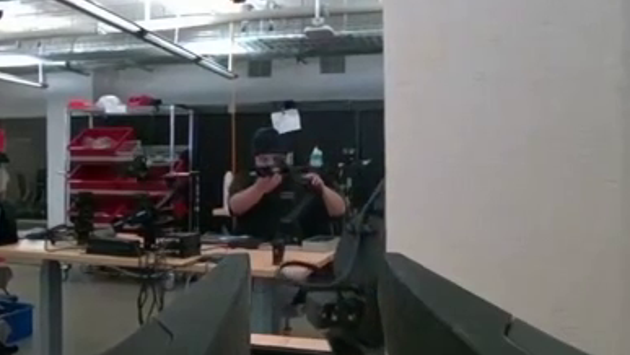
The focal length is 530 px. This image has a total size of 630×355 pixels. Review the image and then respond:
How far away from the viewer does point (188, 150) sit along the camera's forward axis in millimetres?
5082

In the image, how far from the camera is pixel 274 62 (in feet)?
17.28

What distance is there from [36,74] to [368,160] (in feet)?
11.52

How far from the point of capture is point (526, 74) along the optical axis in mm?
252

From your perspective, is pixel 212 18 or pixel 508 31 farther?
pixel 212 18

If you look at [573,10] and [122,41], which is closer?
[573,10]

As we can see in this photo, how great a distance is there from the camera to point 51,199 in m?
5.05

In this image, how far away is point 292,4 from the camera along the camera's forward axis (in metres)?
4.59

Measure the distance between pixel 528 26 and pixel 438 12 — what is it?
0.04 m

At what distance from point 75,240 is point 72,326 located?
1177 millimetres

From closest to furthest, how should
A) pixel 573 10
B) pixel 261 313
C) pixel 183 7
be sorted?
pixel 573 10 < pixel 261 313 < pixel 183 7

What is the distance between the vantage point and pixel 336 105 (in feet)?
16.79

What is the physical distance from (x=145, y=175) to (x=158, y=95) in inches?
45.64

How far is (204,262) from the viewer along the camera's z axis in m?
2.18

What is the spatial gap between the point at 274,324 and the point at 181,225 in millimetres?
675

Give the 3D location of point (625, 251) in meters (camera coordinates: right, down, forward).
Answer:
(0.139, 0.034, 0.247)

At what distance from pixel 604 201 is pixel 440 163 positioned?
7.5cm

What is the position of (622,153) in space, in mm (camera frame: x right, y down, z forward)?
(135, -10, 244)

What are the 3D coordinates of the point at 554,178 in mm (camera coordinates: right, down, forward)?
(109, 1, 252)

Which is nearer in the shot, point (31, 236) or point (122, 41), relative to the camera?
point (31, 236)

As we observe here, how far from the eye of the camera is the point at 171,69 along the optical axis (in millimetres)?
5345

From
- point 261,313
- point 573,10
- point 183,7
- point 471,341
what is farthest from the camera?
point 183,7

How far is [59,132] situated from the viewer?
5.17 m
